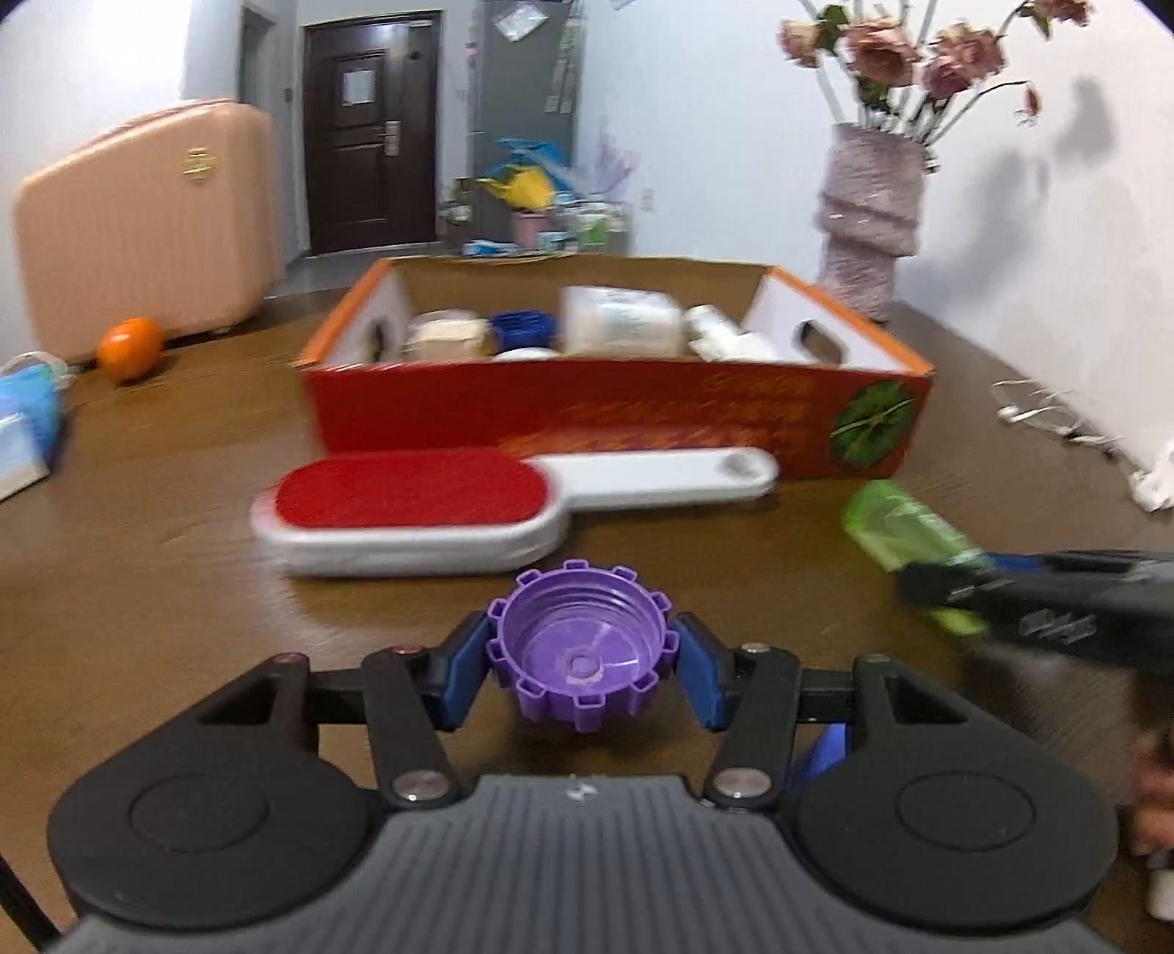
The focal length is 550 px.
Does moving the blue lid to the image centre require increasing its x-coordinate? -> no
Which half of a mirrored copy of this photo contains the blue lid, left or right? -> left
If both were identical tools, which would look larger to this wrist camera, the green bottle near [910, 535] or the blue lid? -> the blue lid
